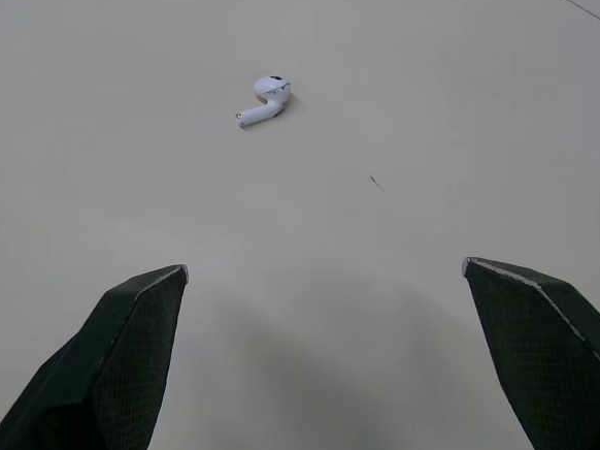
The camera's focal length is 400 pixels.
**Question:** How far off is the surface at (507, 373) from the surface at (270, 322) in mm? Return JSON.
**Answer:** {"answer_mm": 70}

**Question:** Estimate the distance that separates the surface at (471, 258) and the surface at (528, 314). (Unit: mm) Return JSON.
**Answer:** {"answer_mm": 27}

**Question:** Find the distance between the surface at (471, 258) and the camera. (Unit: mm) Return JSON.
**Answer:** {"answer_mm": 100}

